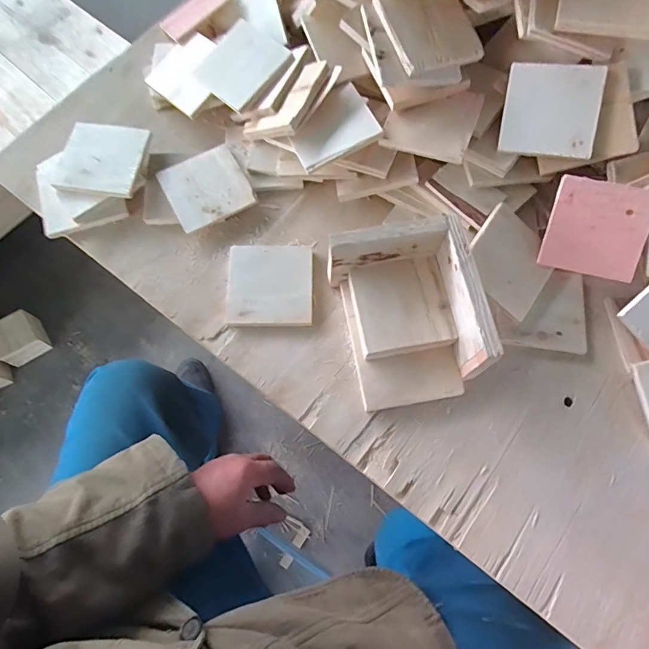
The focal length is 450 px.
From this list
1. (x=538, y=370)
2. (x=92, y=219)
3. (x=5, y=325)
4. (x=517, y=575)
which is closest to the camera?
(x=517, y=575)

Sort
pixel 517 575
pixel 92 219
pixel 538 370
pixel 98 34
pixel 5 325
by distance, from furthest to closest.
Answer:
pixel 98 34 → pixel 5 325 → pixel 92 219 → pixel 538 370 → pixel 517 575

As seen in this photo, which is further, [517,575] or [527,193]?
[527,193]

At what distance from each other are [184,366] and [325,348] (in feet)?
2.351

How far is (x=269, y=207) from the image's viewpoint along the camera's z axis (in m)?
0.539

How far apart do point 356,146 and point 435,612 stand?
51.0 centimetres

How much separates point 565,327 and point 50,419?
118.1 centimetres

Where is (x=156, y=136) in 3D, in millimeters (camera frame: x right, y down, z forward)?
(-217, -242, 574)

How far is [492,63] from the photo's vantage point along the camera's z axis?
0.512m

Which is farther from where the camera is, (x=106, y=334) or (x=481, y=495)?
(x=106, y=334)

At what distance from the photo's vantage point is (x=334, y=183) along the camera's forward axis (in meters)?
0.547

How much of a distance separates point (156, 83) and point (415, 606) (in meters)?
0.718

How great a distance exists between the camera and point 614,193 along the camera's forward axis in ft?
1.488

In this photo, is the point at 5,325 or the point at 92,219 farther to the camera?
the point at 5,325

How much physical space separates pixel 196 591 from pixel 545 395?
41.7 cm

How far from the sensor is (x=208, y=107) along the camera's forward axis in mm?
581

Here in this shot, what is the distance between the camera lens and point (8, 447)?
1.103 metres

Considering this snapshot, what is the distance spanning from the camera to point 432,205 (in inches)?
20.26

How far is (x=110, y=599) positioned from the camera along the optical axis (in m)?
0.383

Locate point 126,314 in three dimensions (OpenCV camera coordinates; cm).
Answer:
(-53.6, -2.7, 120.8)

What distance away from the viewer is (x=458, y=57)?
0.480 metres

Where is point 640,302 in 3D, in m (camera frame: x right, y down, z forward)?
(0.322, -0.022, 0.455)

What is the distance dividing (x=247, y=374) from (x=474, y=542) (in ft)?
0.899
